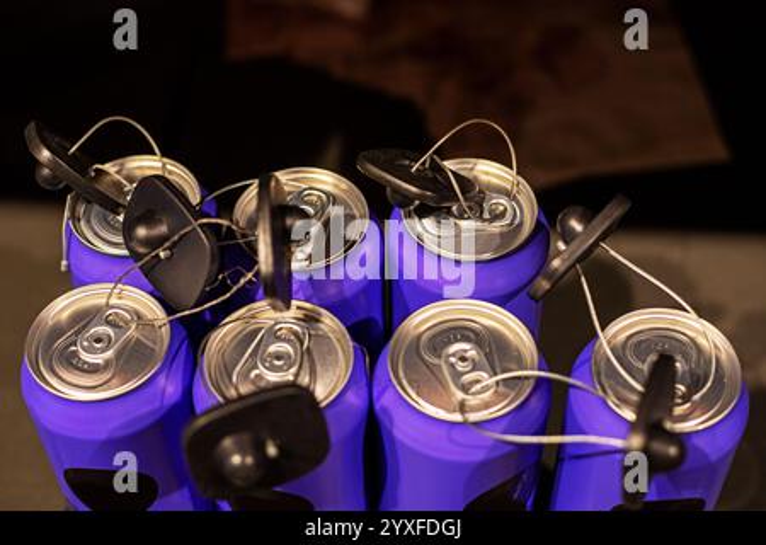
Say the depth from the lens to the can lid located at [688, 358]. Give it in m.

0.565m or so.

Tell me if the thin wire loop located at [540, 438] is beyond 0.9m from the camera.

No.

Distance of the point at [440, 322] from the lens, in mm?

Its depth is about 579mm.

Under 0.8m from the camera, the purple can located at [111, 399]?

Yes.

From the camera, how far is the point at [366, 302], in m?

Around 0.602m.

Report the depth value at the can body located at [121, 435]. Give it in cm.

Estimated at 55.3cm.

